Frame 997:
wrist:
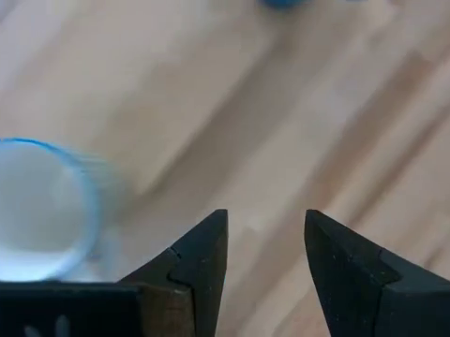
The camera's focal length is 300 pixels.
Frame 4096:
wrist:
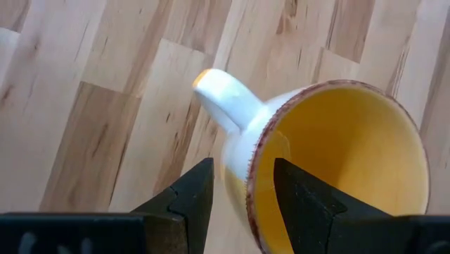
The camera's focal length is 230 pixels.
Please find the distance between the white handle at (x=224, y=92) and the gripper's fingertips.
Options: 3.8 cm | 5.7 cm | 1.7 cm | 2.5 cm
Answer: 3.8 cm
